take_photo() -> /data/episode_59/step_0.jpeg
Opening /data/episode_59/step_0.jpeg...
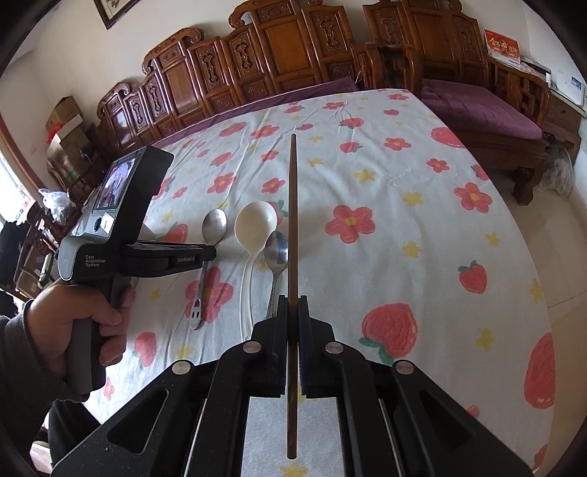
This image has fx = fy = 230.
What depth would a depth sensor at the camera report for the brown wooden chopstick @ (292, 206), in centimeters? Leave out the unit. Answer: 13.0
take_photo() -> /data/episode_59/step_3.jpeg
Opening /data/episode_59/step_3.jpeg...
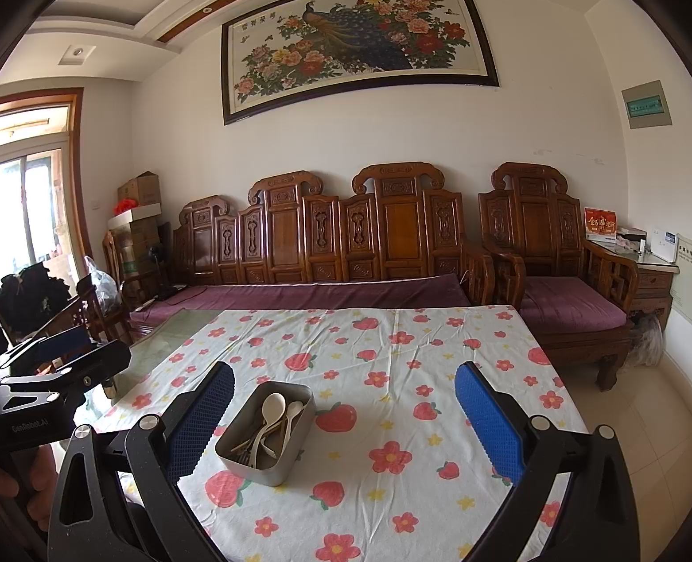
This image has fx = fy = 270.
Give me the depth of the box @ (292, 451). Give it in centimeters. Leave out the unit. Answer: 37.7
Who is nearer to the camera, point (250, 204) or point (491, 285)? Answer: point (491, 285)
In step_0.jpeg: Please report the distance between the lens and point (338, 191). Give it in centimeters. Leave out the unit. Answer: 27.9
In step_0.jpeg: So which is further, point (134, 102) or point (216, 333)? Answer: point (134, 102)
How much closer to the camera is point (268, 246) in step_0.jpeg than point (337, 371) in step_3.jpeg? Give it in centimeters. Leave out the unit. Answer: 37.8
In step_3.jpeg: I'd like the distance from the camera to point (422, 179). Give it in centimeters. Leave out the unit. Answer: 141.2
